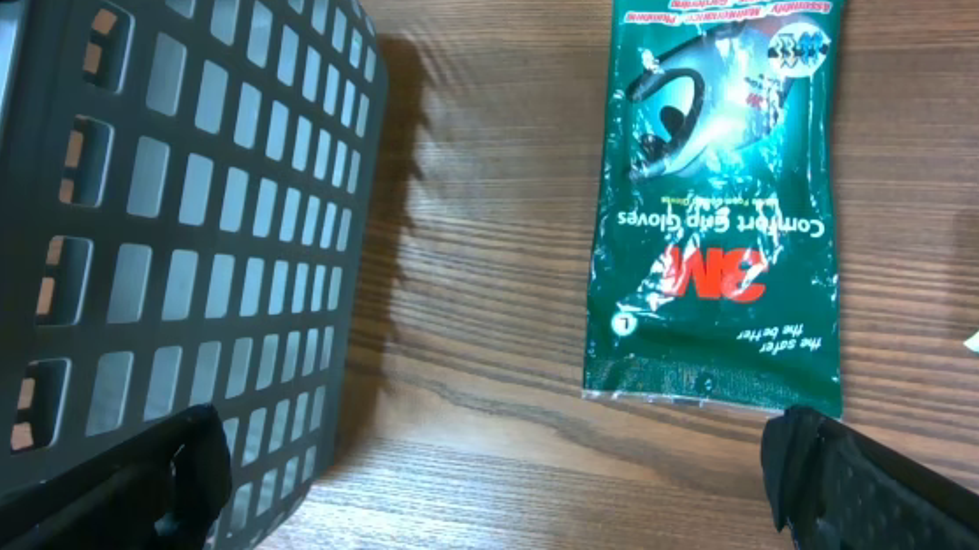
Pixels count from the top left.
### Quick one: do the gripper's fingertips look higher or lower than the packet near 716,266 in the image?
lower

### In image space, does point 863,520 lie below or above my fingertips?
below

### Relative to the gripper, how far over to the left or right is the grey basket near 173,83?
left: 11.5 centimeters

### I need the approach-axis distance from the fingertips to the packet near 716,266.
about 21.9 centimeters

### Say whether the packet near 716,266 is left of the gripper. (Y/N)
N

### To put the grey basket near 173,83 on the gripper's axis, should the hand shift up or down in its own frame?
up

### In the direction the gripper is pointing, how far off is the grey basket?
about 13.0 centimeters

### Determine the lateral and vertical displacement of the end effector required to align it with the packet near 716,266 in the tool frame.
right: 12.3 centimeters, then down: 8.9 centimeters

